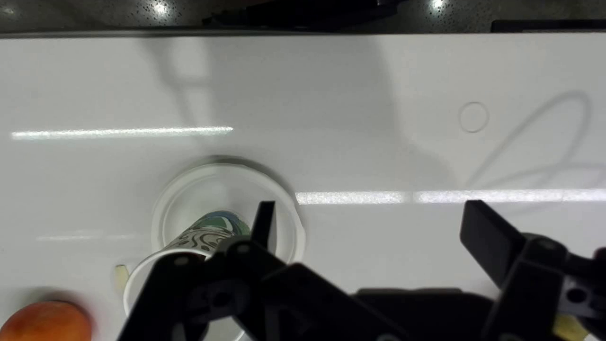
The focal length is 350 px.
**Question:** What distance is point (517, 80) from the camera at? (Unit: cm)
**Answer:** Roughly 30.1 cm from the viewpoint.

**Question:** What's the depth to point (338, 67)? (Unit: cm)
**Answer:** Estimated at 30.0 cm.

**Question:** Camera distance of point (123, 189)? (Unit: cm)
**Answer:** Its depth is about 33.1 cm.

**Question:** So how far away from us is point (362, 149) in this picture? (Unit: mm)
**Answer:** Point (362, 149) sits about 318 mm away.

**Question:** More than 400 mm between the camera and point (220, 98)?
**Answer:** No.

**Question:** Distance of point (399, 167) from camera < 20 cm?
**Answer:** No.

